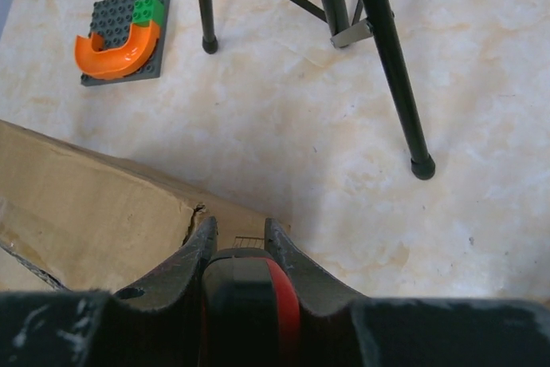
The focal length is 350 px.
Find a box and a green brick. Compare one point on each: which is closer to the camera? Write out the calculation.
Box: pixel (85, 215), depth ≈ 20.0 cm
Green brick: pixel (148, 8), depth ≈ 43.0 cm
Comparison: 20.0 < 43.0
Answer: box
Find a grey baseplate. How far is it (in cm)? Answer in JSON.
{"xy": [113, 9], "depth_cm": 47.5}
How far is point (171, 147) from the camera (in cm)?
41.3
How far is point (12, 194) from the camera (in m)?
0.227
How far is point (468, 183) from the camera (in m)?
0.293
